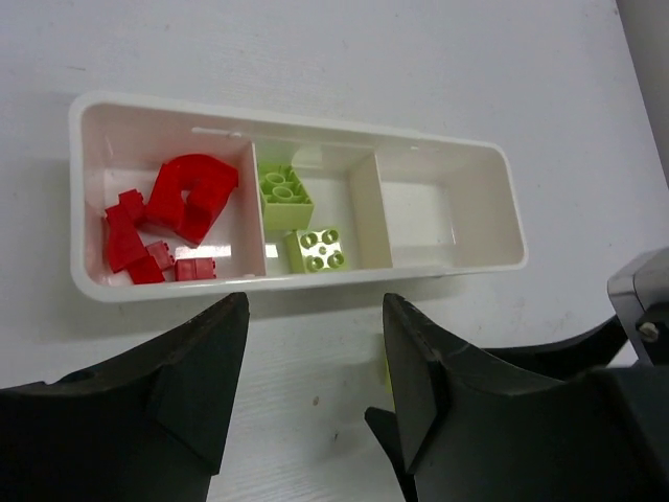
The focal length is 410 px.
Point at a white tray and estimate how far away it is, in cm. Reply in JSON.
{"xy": [419, 204], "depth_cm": 34.1}
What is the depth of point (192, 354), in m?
0.09
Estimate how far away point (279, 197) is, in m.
0.26
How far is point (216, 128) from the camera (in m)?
0.22
